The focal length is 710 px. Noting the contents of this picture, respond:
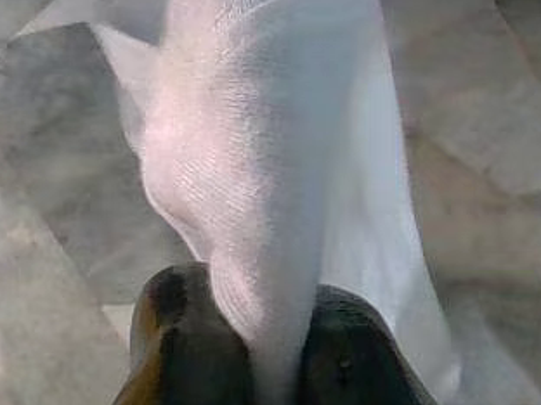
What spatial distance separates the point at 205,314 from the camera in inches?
2.76

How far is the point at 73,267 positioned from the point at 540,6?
684 millimetres

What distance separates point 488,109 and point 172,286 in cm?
87.0

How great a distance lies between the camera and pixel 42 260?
852 millimetres

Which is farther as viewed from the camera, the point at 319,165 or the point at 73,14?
the point at 73,14

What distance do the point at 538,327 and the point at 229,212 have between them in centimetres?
74.3

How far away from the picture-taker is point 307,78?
7.3cm

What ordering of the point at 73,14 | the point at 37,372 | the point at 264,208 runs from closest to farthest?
the point at 264,208 < the point at 37,372 < the point at 73,14

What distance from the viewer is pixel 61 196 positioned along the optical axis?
2.927 ft

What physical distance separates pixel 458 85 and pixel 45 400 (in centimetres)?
63.3

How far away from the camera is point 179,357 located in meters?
0.063

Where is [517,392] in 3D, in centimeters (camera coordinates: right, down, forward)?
(24.9, 19.3, 71.6)

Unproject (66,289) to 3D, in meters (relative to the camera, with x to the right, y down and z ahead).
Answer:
(-0.249, 0.107, 0.831)

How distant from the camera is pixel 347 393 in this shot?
0.063m

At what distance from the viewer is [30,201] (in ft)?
2.933

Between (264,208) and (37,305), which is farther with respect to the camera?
(37,305)

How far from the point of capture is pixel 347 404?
0.205ft

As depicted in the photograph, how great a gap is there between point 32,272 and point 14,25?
40.7 centimetres

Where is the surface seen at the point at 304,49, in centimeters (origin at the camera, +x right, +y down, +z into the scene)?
(0.3, -1.5, 7.3)

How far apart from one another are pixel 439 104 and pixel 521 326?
0.299 m

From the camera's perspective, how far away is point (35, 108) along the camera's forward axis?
37.88 inches

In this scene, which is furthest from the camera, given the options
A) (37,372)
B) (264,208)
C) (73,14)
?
(73,14)

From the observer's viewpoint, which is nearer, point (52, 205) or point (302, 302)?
point (302, 302)
